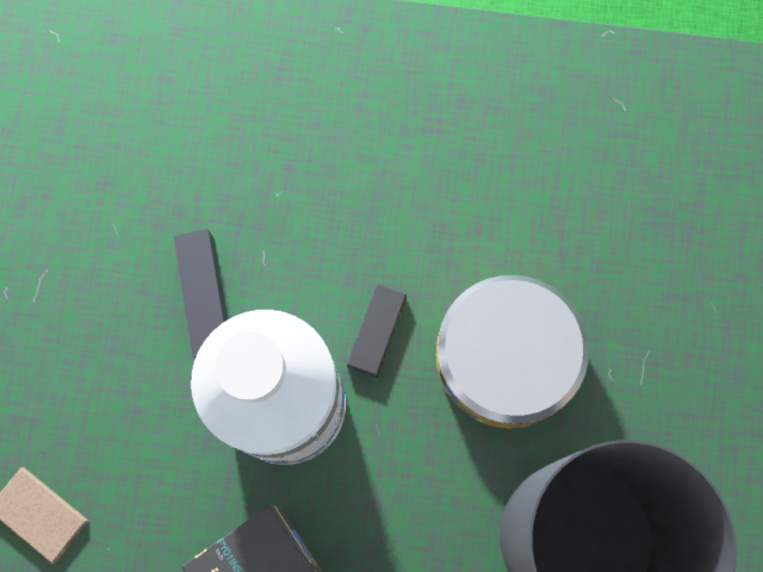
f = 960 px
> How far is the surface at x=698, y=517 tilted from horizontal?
90°
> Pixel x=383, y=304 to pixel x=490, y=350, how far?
0.073 metres
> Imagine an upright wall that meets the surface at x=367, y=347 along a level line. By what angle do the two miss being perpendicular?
0°
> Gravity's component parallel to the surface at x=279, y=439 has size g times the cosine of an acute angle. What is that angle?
37°
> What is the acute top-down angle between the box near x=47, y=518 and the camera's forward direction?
49°
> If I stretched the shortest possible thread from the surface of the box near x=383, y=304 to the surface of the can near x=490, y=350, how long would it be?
0.026 metres
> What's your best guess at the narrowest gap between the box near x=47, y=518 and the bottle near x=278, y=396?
0.096 metres
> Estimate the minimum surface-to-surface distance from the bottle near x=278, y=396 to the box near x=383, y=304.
0.007 metres
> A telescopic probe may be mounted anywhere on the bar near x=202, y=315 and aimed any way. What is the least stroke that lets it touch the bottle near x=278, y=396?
0.009 metres
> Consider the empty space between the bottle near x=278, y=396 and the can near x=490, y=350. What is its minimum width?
0.056 metres
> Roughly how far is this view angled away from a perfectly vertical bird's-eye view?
14°
